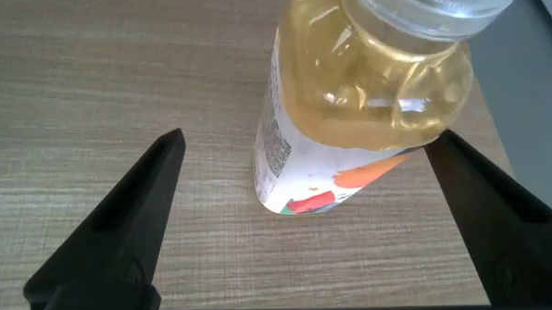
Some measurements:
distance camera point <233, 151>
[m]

The depth is 0.216 metres.

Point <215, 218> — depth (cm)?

19.6 centimetres, roughly.

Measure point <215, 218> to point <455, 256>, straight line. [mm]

Around 177 millimetres, point to point.

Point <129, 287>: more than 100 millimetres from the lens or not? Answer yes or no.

No

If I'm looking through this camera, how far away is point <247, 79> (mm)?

It's about 242 millimetres away.

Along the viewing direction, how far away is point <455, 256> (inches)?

It's roughly 8.7 inches from the lens.

